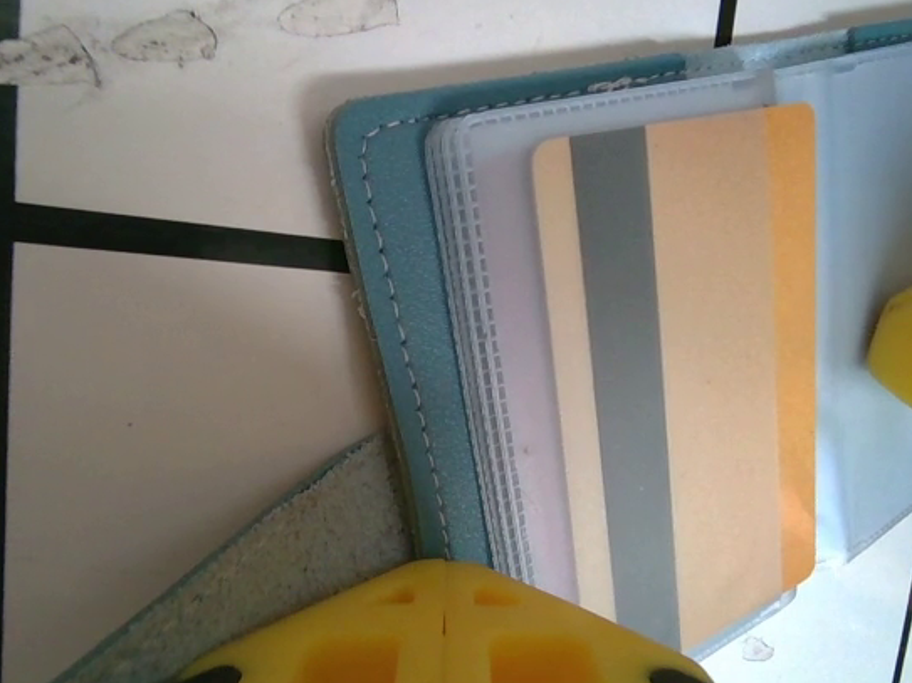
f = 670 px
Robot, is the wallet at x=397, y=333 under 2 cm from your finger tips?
no
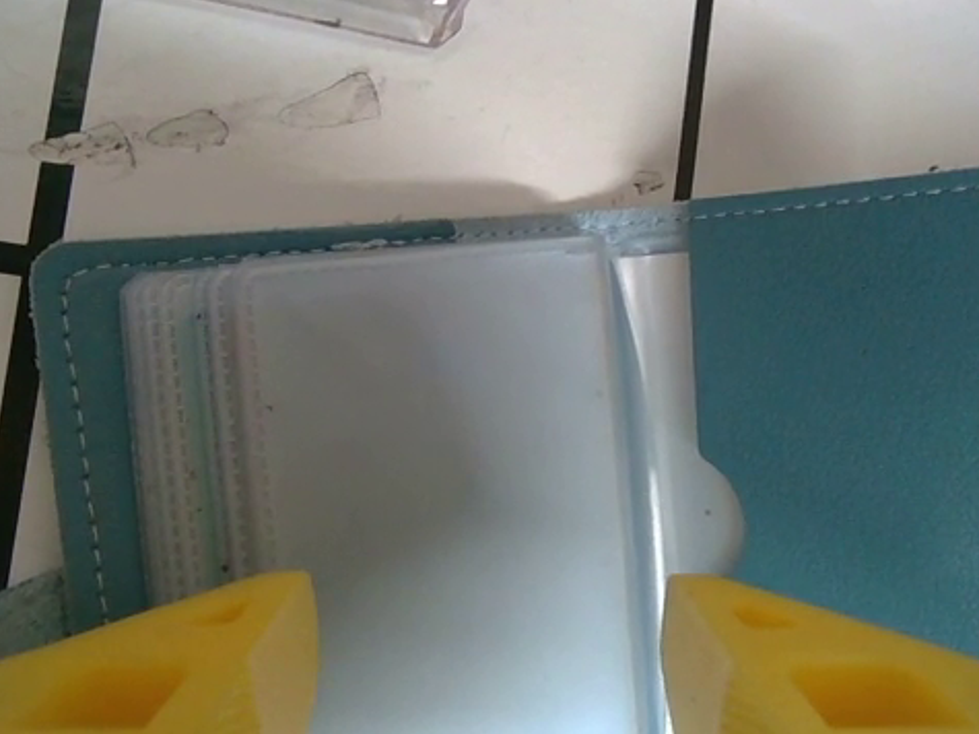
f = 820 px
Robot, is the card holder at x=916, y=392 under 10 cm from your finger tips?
yes
